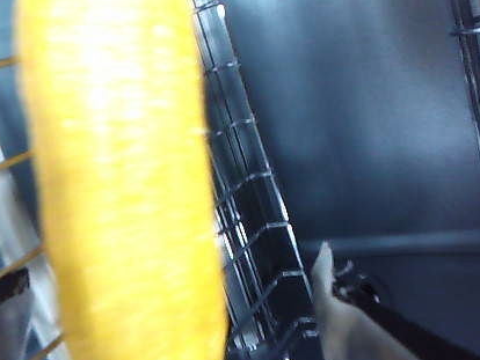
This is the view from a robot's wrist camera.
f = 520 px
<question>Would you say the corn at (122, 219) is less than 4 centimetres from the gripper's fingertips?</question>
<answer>yes</answer>
